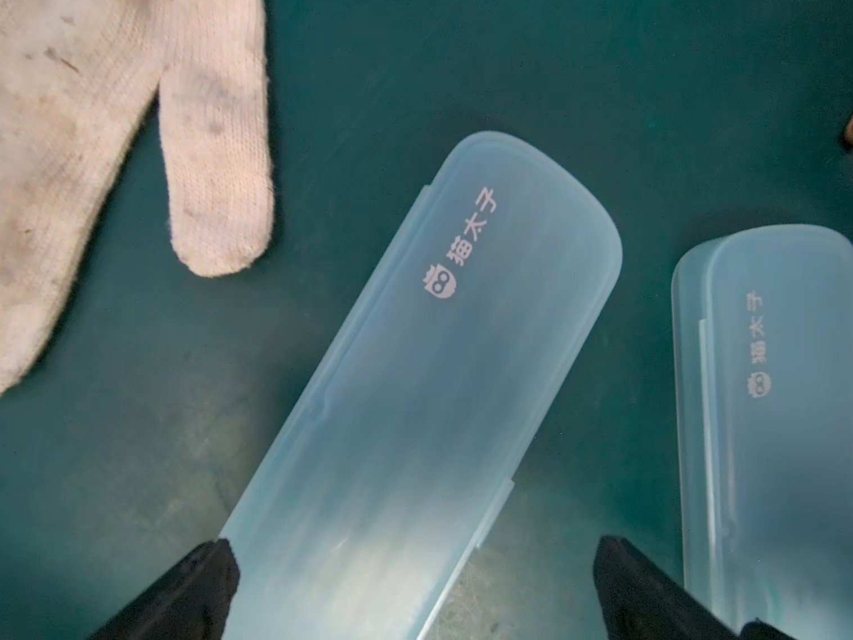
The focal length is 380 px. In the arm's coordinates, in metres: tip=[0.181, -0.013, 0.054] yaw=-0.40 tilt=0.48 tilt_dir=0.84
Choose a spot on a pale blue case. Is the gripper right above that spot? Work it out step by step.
Pale blue case: at (368, 507)
Going straight down, the gripper lands at: (402, 483)
Error right in the image: about -0.011 m
Error up in the image: about -0.007 m
Image right, in the arm's axes = (cos(yaw), sin(yaw)) = (cos(-0.40), sin(-0.40)) = (0.921, -0.389)
Image up, in the arm's axes = (-sin(yaw), cos(yaw)) = (0.389, 0.921)
Move = error right * image right + error up * image up = -0.011 * (0.921, -0.389) + (-0.007) * (0.389, 0.921) = (-0.013, -0.002) m
New position = tip + move = (0.181, -0.013) + (-0.013, -0.002) = (0.168, -0.015) m
Distance to move = sqrt((-0.013)^2 + (-0.002)^2) = 0.013 m
Lined up (within 0.02 m)? 0.013 < 0.02, so yes
